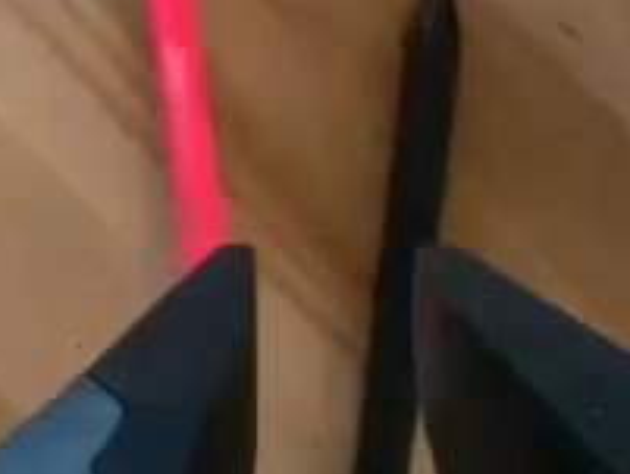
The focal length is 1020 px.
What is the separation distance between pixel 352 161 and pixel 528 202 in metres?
0.032

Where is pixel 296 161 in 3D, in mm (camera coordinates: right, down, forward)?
(-4, -14, 182)

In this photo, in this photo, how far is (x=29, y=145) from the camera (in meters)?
0.181

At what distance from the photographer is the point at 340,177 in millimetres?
183

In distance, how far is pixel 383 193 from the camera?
0.183 metres

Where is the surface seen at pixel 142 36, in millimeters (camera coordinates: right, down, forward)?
(-31, -36, 178)

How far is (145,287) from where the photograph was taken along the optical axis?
0.185 m

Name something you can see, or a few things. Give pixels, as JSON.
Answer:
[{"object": "black pen", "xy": [396, 299]}]

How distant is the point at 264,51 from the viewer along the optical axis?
179 millimetres

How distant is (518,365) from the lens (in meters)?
0.079

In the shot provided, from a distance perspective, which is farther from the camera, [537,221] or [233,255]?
[537,221]

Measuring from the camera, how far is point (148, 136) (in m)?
0.181

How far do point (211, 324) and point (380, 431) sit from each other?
0.358ft

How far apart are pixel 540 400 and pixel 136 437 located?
0.028 m

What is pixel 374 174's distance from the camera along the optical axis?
183 mm
